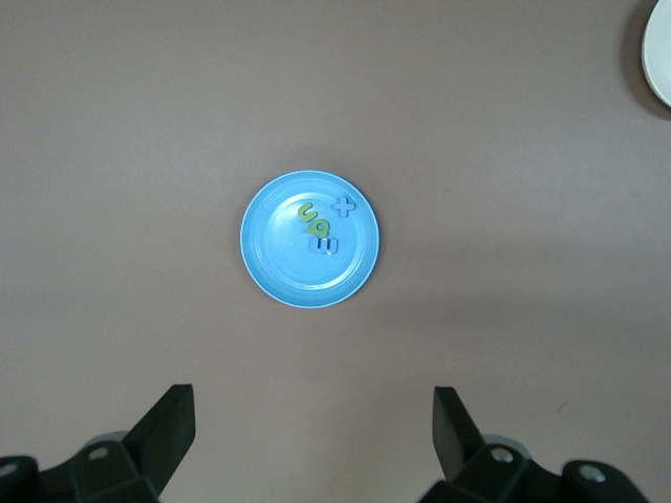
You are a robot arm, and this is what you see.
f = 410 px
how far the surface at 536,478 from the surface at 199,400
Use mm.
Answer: Approx. 636 mm.
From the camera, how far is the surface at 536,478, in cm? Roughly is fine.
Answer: Approx. 10 cm.
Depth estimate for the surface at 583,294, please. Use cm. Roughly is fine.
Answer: Approx. 61 cm.
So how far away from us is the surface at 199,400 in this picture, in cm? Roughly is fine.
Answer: Approx. 65 cm.
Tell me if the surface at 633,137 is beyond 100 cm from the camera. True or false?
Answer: False.
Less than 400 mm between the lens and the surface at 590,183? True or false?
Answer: False.
